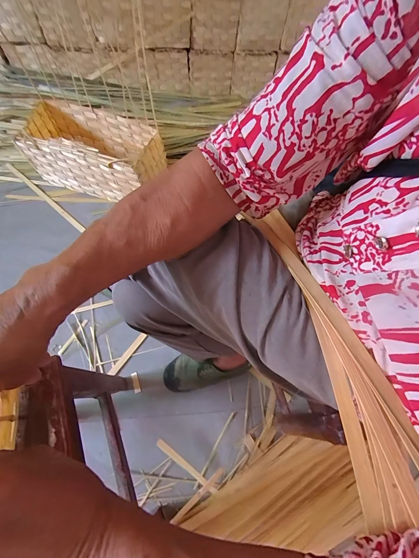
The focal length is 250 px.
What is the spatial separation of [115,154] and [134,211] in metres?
0.921

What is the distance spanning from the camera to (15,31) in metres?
0.979

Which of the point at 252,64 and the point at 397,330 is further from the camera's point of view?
the point at 252,64

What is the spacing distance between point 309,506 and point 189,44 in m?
1.558

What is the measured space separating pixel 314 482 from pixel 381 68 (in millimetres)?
743

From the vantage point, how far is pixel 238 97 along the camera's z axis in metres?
1.124

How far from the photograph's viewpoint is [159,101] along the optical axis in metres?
1.080

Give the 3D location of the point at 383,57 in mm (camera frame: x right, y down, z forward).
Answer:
(109, -139, 154)

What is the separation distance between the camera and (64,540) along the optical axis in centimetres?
16.9

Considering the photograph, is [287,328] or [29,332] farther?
[287,328]

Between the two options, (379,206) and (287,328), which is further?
(287,328)

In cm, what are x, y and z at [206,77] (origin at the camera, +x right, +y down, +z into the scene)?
(-1.5, -88.8, 109.1)

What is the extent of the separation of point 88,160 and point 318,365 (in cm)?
84.2

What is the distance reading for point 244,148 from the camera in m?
0.216

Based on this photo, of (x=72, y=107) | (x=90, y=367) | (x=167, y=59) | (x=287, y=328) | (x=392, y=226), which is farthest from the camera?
(x=167, y=59)

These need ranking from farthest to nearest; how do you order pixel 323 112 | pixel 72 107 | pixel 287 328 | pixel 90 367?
1. pixel 72 107
2. pixel 90 367
3. pixel 287 328
4. pixel 323 112

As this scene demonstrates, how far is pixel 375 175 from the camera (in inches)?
8.79

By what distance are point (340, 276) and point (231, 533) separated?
596 millimetres

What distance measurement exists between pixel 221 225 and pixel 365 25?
0.175 metres

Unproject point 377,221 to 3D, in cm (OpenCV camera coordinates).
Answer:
(14.0, -4.8, 20.7)

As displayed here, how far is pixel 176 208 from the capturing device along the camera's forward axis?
23.1 centimetres

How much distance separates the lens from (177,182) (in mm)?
233

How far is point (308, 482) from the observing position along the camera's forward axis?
1.906 feet
